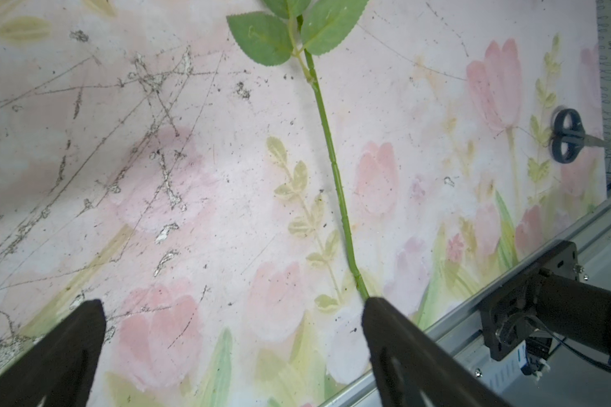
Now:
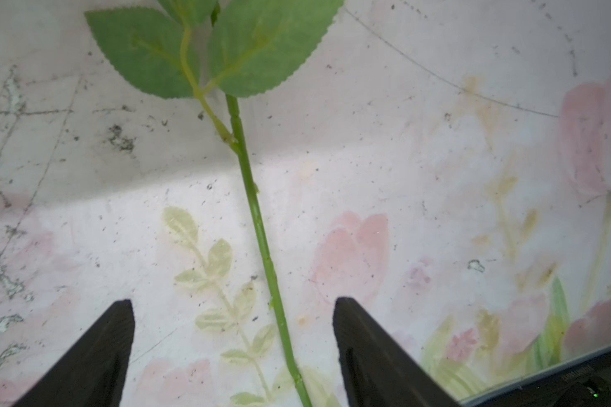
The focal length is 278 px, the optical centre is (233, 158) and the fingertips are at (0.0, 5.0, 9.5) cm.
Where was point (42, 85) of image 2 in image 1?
[202, 57]
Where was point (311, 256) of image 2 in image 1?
[353, 173]
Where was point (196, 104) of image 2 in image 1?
[284, 67]
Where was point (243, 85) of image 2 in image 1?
[318, 48]
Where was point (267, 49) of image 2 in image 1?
[333, 25]
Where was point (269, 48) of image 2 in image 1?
[334, 25]
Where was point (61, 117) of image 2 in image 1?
[211, 76]
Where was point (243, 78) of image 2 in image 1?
[319, 43]
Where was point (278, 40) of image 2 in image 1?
[338, 20]
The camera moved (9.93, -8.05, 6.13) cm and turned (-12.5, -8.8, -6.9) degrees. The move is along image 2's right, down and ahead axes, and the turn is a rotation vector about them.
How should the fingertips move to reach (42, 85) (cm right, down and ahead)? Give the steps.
Match in image 1: (202, 57)
Lens distortion: small
Corrected for the turn = (202, 57) rotated by (12.5, 8.8, 6.9) degrees = (262, -19)
Shift in x = 262 - 42 = 220 px
Pixels from centre = 262 - 233 = 29 px
Depth = (focal length * move right - pixels from centre * move ahead) / shift = (278 * 9.93 - 29 * 6.13) / 220 = (2760.54 - 177.77) / 220 = 2582.77 / 220 = 11.7 cm
Right of the camera ≈ -8.0 cm
Down from the camera ≈ -2.9 cm
Offset = (right, down, depth) - fingertips = (-8.0, -2.9, 11.7) - (0.0, 5.0, 9.5) = (-8.0, -7.9, 2.2) cm
Between the fingers? no
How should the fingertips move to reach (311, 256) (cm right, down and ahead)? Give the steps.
Match in image 1: (353, 173)
Lens distortion: small
Corrected for the turn = (353, 173) rotated by (12.5, 8.8, 6.9) degrees = (410, 129)
Shift in y = 129 - 256 = -127 px
Pixels from centre = 129 - 158 = -29 px
Depth = (focal length * move down - pixels from centre * move ahead) / shift = (278 * (-8.05) - (-29) * 6.13) / (-127) = (-2237.9 - (-177.77)) / (-127) = -2060.13 / (-127) = 16.2 cm
Right of the camera ≈ 4.6 cm
Down from the camera ≈ 5.3 cm
Offset = (right, down, depth) - fingertips = (4.6, 5.3, 16.2) - (0.0, 5.0, 9.5) = (4.6, 0.3, 6.7) cm
Between the fingers? no
